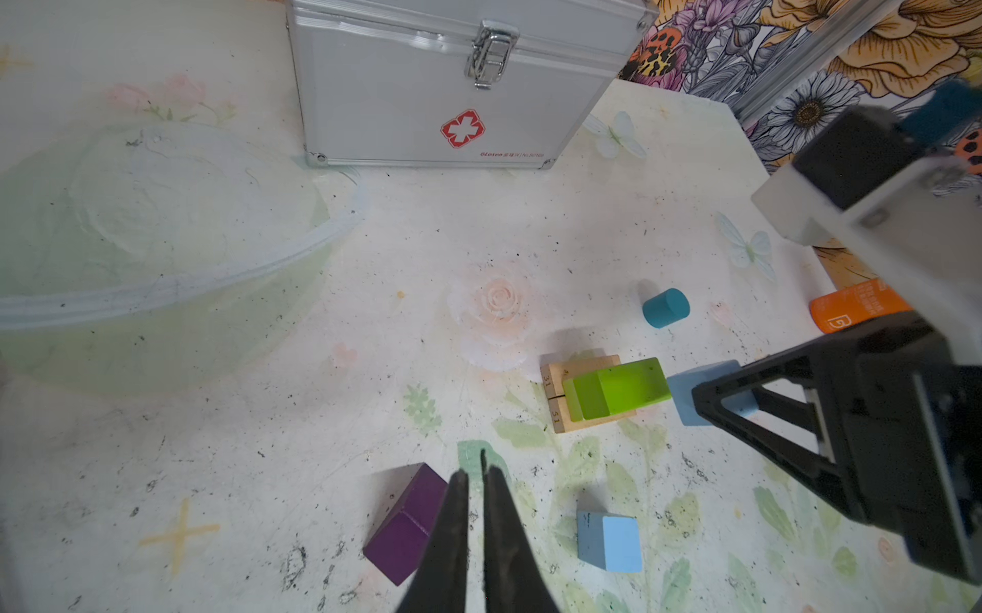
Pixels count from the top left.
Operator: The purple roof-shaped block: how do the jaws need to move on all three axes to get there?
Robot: The displacement from the fingertips to the purple roof-shaped block in the end-effector frame is 1.5 inches left, 4.2 inches down and 2.3 inches forward.
